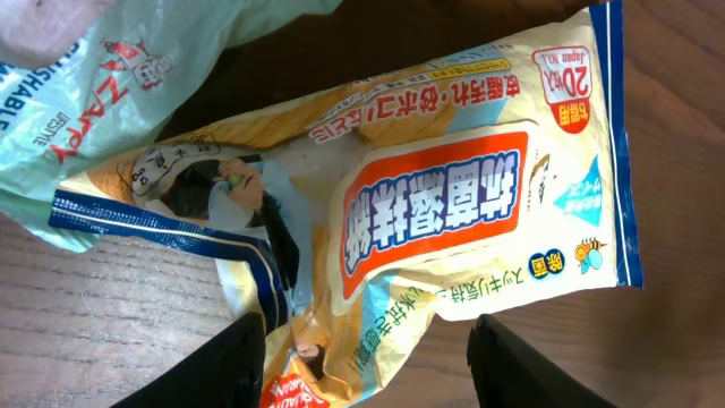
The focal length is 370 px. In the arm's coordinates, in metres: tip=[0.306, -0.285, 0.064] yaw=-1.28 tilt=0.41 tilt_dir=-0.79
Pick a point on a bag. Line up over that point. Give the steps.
Bag: at (401, 198)
Where the gripper would land: (338, 297)
Error right in the picture: about 0.019 m
Error up in the picture: about 0.030 m
Picture right, in the arm's axes = (cos(yaw), sin(yaw)) = (cos(-1.28), sin(-1.28)) = (0.287, -0.958)
Picture up, in the arm's axes = (-sin(yaw), cos(yaw)) = (0.958, 0.287)
Move = error right * picture right + error up * picture up = 0.019 * (0.287, -0.958) + 0.030 * (0.958, 0.287) = (0.034, -0.010) m
Target = tip + move = (0.306, -0.285) + (0.034, -0.010) = (0.340, -0.295) m
Distance to move = sqrt(0.034^2 + (-0.010)^2) = 0.035 m
Lined up before moving (within 0.02 m)? 0.035 >= 0.02, so no
